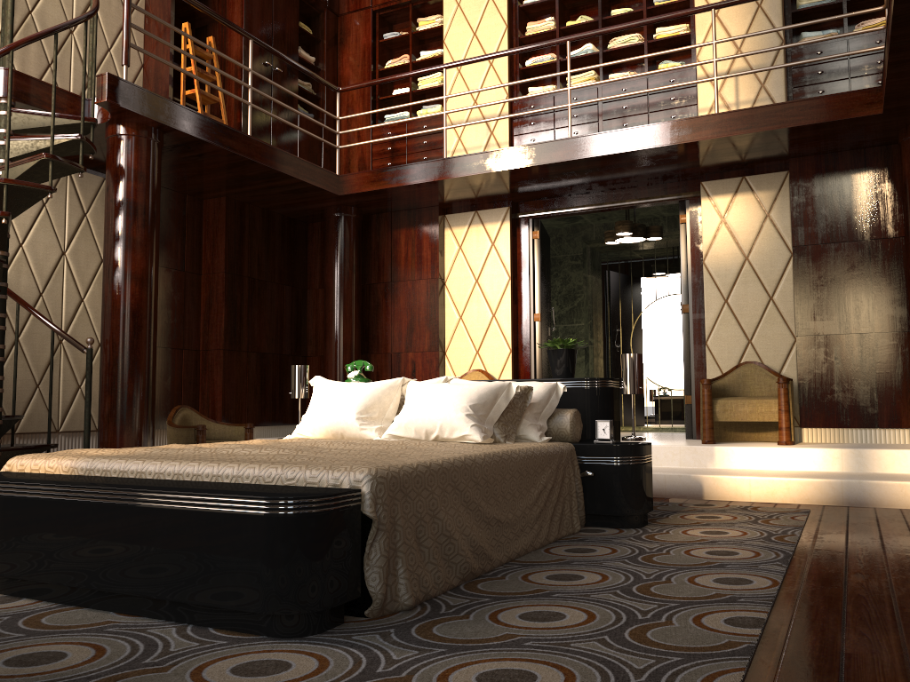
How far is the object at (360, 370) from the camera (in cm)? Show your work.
Edge pixels: (345, 368), (373, 368)
Actual size ≈ 16.0 cm
Size in the image = 373 - 345 = 28 px
Focal length ≈ 790 px
Distance = focal length × actual size / size in the image = 790 × 16.0 / 28 = 451.4 cm
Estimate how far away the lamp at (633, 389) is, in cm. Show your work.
Edge pixels: (632, 352), (634, 441)
Actual size ≈ 39.7 cm
Size in the image = √((634 - 632)² + (441 - 352)²) = 89 px
Distance = focal length × actual size / size in the image = 790 × 39.7 / 89 = 352.4 cm
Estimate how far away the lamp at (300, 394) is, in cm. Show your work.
Edge pixels: (300, 364), (300, 423)
Actual size ≈ 32.2 cm
Size in the image = 423 - 364 = 59 px
Distance = focal length × actual size / size in the image = 790 × 32.2 / 59 = 431.2 cm
